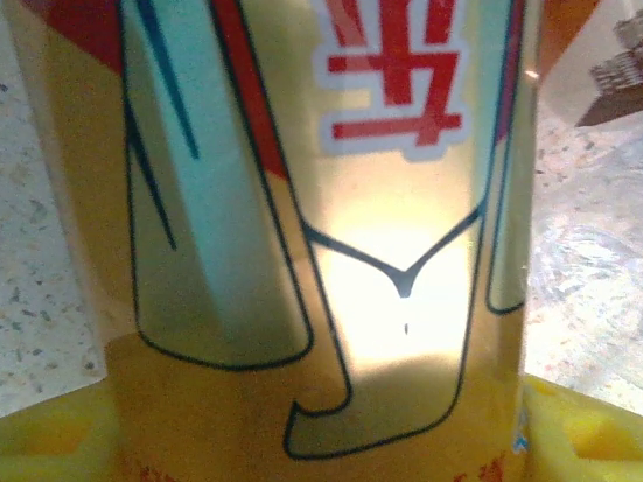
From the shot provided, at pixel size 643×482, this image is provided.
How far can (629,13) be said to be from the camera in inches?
3.12

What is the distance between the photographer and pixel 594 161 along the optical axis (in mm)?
142

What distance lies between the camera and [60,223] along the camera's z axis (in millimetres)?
102

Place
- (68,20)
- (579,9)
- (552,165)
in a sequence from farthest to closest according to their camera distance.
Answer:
(552,165)
(579,9)
(68,20)

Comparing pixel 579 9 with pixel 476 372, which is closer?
pixel 476 372

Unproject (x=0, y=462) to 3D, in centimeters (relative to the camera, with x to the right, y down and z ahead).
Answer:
(-4.2, 2.9, 5.9)

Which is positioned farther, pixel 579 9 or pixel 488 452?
pixel 579 9

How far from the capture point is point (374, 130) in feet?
0.162

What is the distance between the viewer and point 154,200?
0.050m

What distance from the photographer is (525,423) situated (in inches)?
2.74

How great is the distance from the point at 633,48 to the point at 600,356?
0.370ft

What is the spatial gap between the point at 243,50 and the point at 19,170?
7.9 centimetres

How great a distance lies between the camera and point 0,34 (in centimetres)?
9.2

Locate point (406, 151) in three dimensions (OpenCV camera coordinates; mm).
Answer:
(10, -10, 51)

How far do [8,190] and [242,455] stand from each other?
8.1 centimetres

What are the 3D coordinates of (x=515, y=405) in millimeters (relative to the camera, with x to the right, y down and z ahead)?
(29, 24, 67)

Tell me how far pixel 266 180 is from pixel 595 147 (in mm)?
132

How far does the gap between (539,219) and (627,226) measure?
0.119 ft

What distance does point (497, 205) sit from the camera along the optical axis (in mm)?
57

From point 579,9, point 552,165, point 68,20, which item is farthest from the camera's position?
point 552,165

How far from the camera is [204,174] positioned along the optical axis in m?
0.049

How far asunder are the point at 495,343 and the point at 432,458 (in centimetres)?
1.7

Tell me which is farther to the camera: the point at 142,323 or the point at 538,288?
the point at 538,288
